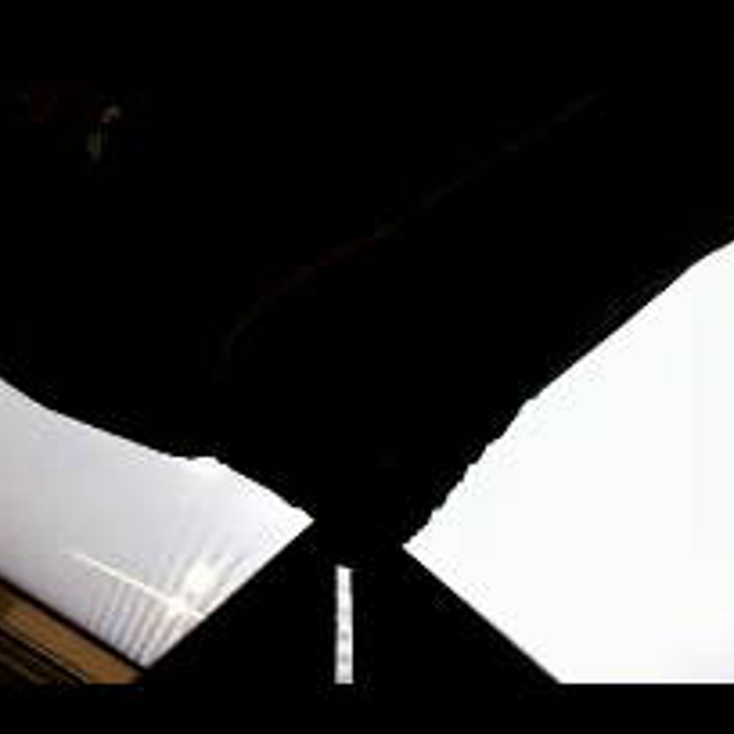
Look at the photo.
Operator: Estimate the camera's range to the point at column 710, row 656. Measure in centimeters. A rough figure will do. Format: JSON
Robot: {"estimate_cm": 23}
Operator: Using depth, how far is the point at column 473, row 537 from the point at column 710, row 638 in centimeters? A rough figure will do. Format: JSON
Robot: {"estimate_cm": 7}
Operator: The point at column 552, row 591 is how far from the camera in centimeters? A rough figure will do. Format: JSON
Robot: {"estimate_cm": 24}
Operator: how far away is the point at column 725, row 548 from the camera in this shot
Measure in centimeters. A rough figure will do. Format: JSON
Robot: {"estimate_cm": 22}
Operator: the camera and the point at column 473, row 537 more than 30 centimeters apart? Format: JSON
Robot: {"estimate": false}
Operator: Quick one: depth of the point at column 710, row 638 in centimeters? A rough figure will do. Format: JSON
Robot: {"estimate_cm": 23}
